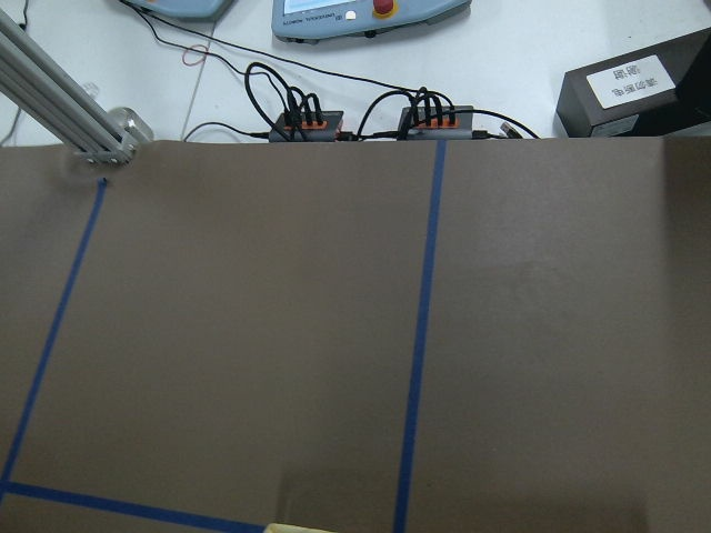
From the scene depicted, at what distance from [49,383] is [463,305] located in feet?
1.43

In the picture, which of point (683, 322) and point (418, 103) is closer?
point (683, 322)

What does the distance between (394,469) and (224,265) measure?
26.8 cm

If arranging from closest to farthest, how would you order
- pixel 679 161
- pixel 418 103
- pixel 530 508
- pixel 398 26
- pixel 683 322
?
pixel 530 508 < pixel 683 322 < pixel 679 161 < pixel 418 103 < pixel 398 26

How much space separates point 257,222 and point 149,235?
12.8 cm

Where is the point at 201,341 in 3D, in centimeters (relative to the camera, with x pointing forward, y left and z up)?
(52.1, 15.7, -7.8)

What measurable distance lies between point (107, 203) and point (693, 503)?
0.65m

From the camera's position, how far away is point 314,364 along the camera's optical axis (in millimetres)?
490

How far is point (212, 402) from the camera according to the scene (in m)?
0.49

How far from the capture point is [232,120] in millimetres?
753

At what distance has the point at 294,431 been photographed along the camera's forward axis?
47.0cm

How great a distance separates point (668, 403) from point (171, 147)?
1.908 ft

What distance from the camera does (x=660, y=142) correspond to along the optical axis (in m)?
0.51

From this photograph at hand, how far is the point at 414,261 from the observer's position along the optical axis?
50.9 cm

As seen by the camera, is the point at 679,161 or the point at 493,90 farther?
the point at 493,90

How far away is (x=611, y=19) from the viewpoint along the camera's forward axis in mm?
689

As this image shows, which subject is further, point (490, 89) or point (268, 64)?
point (268, 64)

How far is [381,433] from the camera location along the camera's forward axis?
456mm

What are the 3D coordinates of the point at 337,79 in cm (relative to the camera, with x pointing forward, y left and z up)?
(74.6, 2.7, 27.0)

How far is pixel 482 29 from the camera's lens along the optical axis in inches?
28.46

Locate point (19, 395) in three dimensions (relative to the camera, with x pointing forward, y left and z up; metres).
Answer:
(0.538, 0.354, -0.138)

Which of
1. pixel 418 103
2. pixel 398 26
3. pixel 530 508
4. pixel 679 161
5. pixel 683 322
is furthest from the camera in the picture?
pixel 398 26

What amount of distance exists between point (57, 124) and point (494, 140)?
1.552ft
